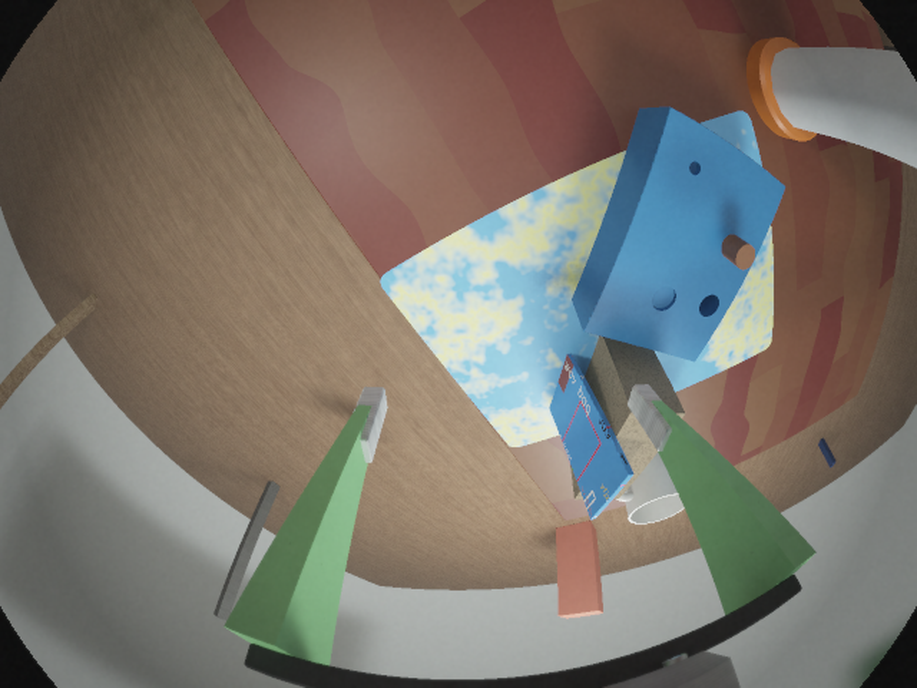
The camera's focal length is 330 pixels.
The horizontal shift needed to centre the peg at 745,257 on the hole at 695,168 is 0.065 metres.
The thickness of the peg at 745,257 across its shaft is 0.019 metres.
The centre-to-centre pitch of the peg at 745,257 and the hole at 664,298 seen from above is 0.066 metres.
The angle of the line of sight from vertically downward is 37°.
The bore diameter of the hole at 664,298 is 0.020 metres.
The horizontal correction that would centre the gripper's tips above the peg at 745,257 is 0.165 metres.
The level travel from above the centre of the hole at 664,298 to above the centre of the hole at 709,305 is 0.044 metres.
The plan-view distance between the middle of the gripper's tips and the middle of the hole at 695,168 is 0.146 metres.
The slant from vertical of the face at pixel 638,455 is 90°.
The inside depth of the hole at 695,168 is 0.005 metres.
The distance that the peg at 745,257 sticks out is 0.019 metres.
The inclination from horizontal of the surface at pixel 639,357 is 90°.
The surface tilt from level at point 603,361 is 90°.
